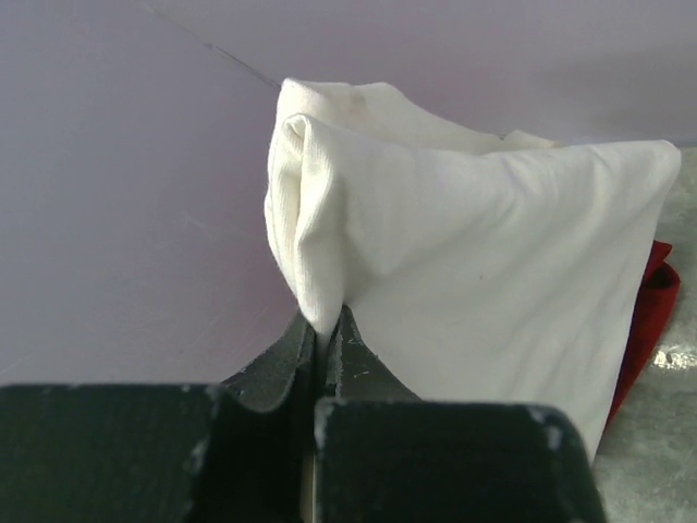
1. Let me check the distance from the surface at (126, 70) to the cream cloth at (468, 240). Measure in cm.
30.9
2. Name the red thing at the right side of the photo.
a piece of red fabric
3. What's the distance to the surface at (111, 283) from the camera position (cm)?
34.2
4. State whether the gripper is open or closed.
The gripper is closed, with its fingertips pinched together on some fabric.
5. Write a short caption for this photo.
Gripper pinching a white cloth
